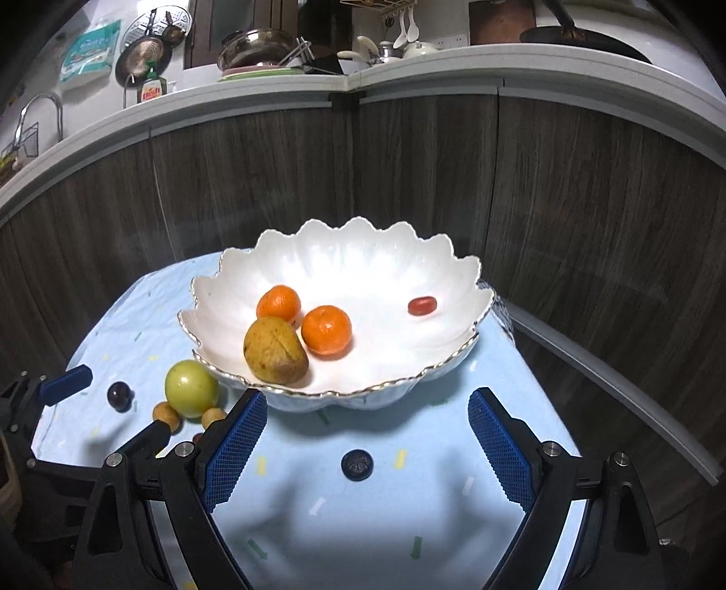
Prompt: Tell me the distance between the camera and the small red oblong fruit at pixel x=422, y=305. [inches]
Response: 11.2 in

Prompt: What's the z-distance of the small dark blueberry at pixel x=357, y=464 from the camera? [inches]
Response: 6.3 in

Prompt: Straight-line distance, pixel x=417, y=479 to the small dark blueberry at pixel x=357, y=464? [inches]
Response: 1.6 in

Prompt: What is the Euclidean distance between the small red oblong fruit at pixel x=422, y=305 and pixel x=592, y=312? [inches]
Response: 9.5 in

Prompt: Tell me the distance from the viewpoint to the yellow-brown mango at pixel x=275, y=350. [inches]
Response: 8.1 in

